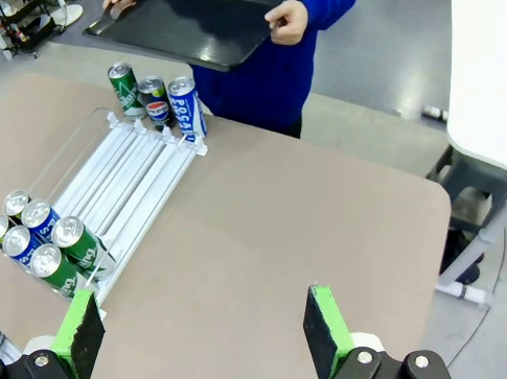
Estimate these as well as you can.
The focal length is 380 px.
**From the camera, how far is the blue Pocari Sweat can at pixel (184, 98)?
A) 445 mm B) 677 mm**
B) 677 mm

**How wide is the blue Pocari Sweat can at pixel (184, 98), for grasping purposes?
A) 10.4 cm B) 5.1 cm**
B) 5.1 cm

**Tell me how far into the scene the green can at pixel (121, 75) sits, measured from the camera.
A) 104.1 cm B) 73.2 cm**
B) 73.2 cm

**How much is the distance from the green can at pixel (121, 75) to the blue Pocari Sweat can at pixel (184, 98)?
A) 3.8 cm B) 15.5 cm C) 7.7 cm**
B) 15.5 cm

